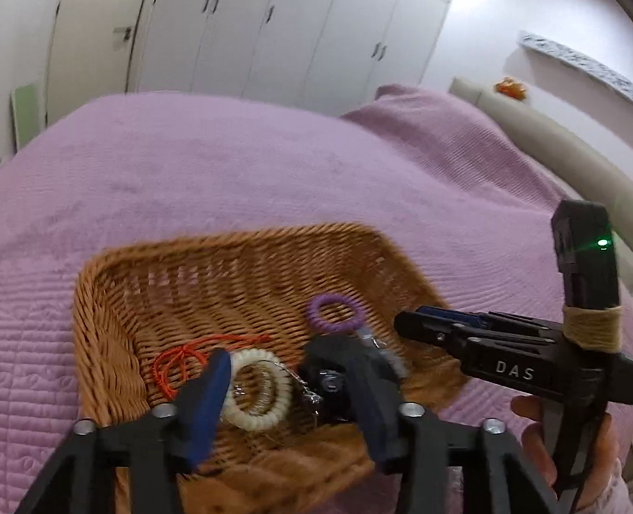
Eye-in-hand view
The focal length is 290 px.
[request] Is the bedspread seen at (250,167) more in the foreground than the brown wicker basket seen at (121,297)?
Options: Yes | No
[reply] No
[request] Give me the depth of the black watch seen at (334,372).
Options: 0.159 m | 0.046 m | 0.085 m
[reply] 0.159 m
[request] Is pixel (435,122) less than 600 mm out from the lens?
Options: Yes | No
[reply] No
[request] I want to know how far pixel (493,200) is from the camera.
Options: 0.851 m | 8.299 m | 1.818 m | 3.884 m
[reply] 0.851 m
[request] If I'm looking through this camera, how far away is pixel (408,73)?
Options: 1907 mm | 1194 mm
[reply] 1907 mm
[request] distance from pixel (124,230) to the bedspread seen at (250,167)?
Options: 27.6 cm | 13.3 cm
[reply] 27.6 cm
